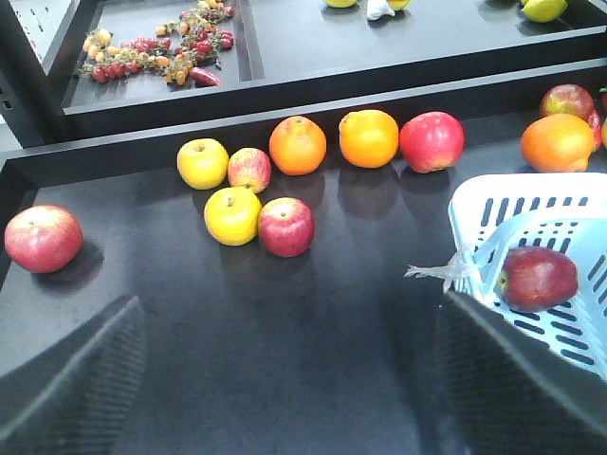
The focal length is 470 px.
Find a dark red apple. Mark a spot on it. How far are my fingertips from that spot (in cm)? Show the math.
Where the fingertips would meet: at (293, 323), depth ≈ 12.0 cm
Dark red apple: at (538, 275), depth ≈ 51.0 cm
Ahead = object depth - fingertip depth = 51.0 - 12.0 = 39.0 cm
Right of the fingertips ≈ 26.5 cm
Down from the fingertips ≈ 4.4 cm
Total distance = √(ahead² + right² + down²) = √(39.0² + 26.5² + 4.4²) = 47.4 cm
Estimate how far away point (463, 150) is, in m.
0.712
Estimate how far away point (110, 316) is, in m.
0.101
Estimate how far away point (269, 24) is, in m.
1.167
